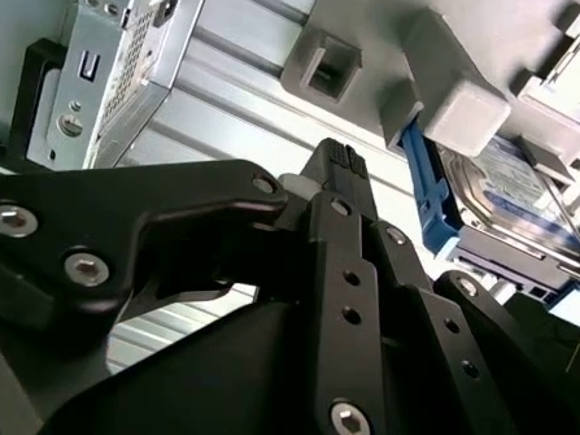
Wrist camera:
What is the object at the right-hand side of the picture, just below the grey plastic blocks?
It is a hard disk drive with a blue plastic carrier.
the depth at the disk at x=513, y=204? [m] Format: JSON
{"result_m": 0.270}
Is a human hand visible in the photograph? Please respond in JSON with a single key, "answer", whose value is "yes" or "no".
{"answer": "no"}
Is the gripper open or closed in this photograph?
It appears closed
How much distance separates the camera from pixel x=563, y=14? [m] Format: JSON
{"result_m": 0.313}
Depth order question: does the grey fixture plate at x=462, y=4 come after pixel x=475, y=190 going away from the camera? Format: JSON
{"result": true}
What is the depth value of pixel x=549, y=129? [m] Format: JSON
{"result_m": 0.356}
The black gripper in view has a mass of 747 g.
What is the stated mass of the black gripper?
747 g
